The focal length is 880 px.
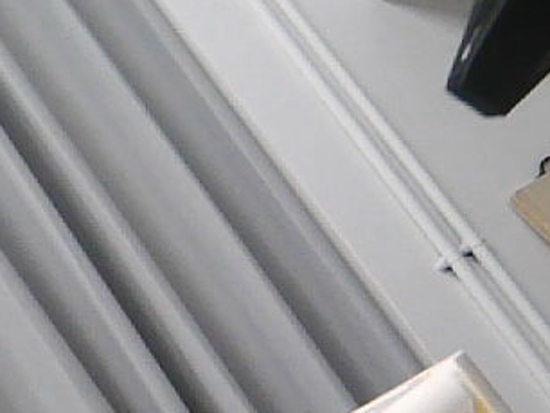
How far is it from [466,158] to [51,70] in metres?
0.576

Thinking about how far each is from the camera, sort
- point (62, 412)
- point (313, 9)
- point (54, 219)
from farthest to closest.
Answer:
point (313, 9) → point (54, 219) → point (62, 412)

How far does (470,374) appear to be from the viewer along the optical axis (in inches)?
17.55

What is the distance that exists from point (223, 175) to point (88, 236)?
0.207 m

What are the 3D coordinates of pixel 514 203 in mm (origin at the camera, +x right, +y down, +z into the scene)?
(321, -3, 1240)

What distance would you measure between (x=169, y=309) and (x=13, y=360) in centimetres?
18.7

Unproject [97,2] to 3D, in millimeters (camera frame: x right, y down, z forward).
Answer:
(-236, -272, 1175)

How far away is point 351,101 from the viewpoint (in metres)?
1.220

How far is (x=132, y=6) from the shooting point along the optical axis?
1.191 meters

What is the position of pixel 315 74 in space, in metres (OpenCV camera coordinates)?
(0.054, -0.180, 1.224)

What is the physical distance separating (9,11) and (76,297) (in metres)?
0.397

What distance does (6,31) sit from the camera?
1.088 meters

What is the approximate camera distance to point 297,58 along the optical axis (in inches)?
48.26

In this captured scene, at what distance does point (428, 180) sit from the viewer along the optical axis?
1.193 metres

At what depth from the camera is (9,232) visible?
0.949 meters

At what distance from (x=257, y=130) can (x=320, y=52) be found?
6.02 inches

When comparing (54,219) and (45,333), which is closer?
(45,333)

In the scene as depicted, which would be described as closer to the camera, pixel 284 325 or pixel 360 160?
pixel 284 325

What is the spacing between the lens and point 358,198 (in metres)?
1.168

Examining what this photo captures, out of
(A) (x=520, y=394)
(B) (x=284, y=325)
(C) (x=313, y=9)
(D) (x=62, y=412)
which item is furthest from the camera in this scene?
(C) (x=313, y=9)

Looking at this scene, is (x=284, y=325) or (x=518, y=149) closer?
(x=284, y=325)

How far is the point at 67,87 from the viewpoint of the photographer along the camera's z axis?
1.082 m

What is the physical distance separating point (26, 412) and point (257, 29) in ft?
2.057
